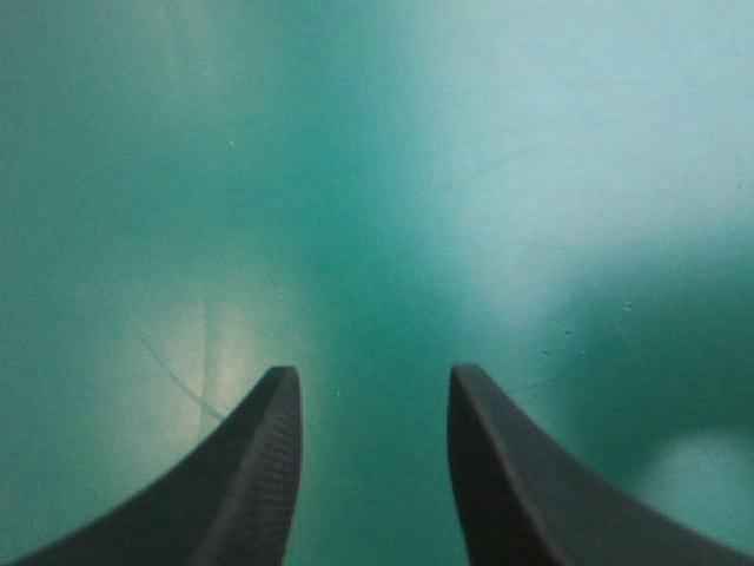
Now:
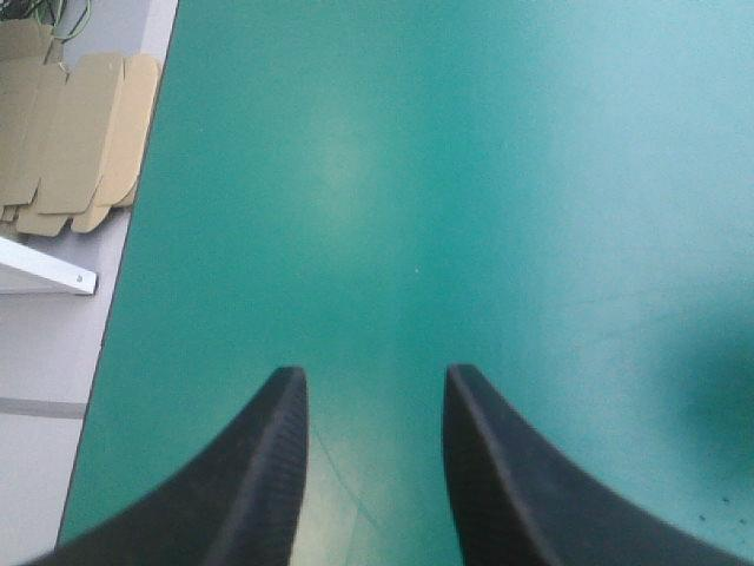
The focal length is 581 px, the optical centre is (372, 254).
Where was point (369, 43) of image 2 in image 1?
out of view
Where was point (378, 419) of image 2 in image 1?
[210, 313]
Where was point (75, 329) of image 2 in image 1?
out of view
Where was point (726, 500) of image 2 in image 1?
[562, 330]
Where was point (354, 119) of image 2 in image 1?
out of view
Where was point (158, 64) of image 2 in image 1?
out of view
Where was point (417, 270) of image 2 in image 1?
[228, 138]
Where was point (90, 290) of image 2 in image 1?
out of view
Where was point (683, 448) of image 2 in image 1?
[520, 287]
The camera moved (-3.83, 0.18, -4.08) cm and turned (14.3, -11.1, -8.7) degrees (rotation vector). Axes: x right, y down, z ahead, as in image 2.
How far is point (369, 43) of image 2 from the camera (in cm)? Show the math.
In image 1: out of view, so can't triangulate
Depth by eye ~ 42.5 cm
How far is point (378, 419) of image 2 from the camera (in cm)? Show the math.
In image 1: (210, 313)
Lens distortion: small
Corrected for the turn = (210, 313) rotated by (-14.3, 11.1, 8.7) degrees = (303, 444)
Disparity in x = 303 - 378 = -75 px
Pixels from centre = 303 - 372 = -69 px
Depth = (focal length * move right - pixels from centre * move ahead) / disparity = (581 * (-3.83) - (-69) * (-4.08)) / (-75) = (-2225.23 - 281.52) / (-75) = -2506.75 / (-75) = 33.4 cm
